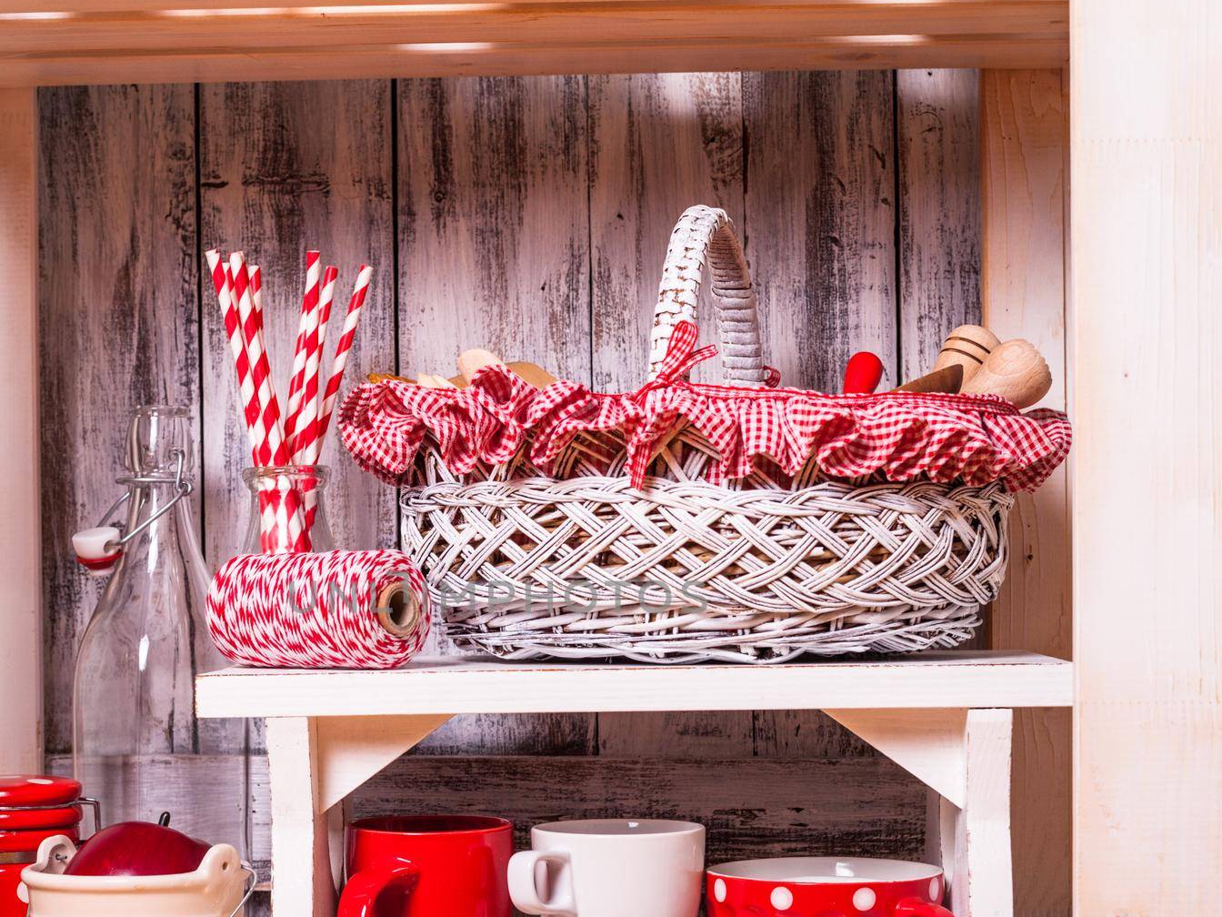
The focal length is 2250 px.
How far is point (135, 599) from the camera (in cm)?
125.3
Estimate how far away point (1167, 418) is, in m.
1.023
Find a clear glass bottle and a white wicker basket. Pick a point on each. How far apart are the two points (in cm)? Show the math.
Clear glass bottle: pixel (156, 653), depth ≈ 126.0 cm
White wicker basket: pixel (702, 538), depth ≈ 105.9 cm
Offset in the image plane ≈ 29.4 cm
Depth offset = 126.0 - 105.9 = 20.1 cm
Total distance = √(offset in the image plane² + depth offset²) = √(29.4² + 20.1²) = 35.6 cm
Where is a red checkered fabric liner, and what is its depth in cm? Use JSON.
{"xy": [716, 415], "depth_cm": 104.5}
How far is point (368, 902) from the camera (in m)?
1.080
